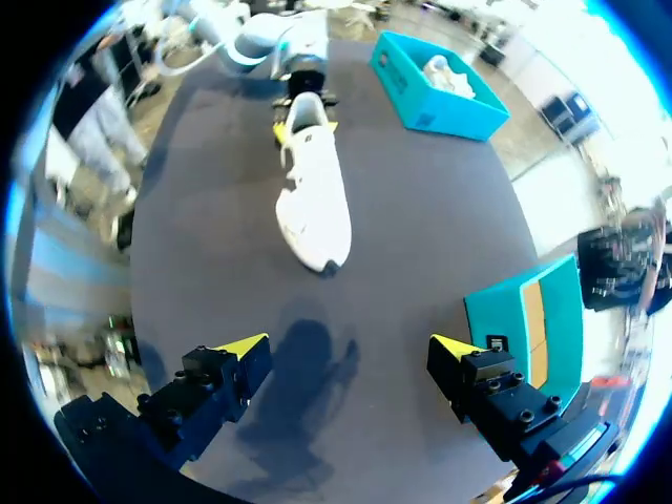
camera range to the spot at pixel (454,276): 394 millimetres
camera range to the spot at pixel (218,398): 49 millimetres
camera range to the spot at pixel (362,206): 389 millimetres
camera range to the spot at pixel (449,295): 383 millimetres
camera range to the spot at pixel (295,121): 335 millimetres
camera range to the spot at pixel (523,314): 248 millimetres
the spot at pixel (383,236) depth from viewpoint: 384 millimetres
